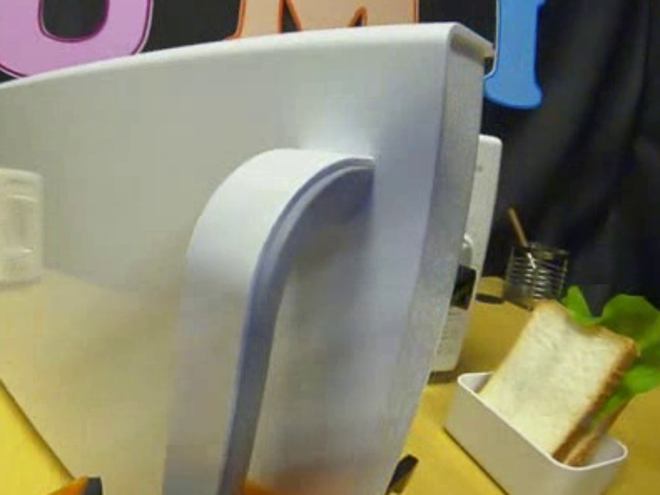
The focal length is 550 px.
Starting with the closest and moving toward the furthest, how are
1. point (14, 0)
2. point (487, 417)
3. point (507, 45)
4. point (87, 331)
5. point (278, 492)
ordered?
point (278, 492) < point (87, 331) < point (487, 417) < point (14, 0) < point (507, 45)

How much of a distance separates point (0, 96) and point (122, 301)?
201mm

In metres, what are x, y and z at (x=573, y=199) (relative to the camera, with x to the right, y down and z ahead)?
(0.495, -0.104, 0.986)

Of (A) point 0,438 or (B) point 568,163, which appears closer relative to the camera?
(A) point 0,438

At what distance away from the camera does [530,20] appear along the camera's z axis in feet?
2.82

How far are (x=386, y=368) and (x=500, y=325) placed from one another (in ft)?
2.05

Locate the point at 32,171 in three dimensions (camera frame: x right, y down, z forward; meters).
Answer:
(-0.144, -0.044, 0.231)

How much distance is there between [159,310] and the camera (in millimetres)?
162

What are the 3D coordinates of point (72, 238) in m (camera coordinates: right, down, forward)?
(-0.106, -0.005, 0.203)

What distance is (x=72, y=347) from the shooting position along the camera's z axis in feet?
0.69

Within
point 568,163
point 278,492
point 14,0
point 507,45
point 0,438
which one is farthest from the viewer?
point 568,163

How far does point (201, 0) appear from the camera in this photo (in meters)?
0.68

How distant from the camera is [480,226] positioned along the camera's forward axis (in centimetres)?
44.9

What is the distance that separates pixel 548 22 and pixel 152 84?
0.97m

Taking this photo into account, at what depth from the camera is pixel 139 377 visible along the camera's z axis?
6.74 inches

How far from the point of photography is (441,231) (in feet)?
0.38

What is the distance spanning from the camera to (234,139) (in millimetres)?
139

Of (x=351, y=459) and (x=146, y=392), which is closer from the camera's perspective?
(x=351, y=459)

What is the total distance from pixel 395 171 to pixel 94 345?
14.8 cm

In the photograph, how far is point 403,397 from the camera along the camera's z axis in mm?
123

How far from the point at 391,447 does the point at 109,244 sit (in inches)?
4.95

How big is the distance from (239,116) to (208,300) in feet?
0.20
